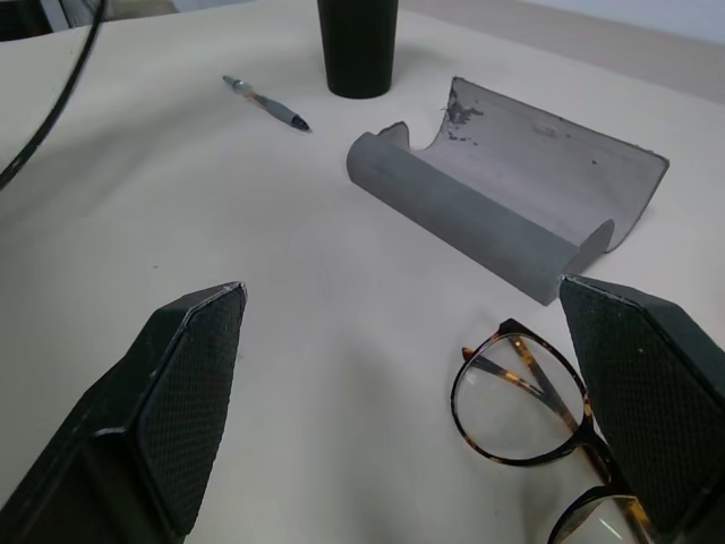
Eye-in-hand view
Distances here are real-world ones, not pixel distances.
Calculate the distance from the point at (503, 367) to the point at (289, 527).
Approx. 108 millimeters
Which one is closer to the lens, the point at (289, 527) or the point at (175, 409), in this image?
The point at (175, 409)
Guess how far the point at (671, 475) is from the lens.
Approx. 65 millimeters
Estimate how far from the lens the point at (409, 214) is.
Approx. 268 millimeters
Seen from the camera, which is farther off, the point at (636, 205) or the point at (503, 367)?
The point at (636, 205)
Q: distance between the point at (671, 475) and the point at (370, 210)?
Approx. 230 millimeters
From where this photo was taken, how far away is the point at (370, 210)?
Approx. 282 millimeters
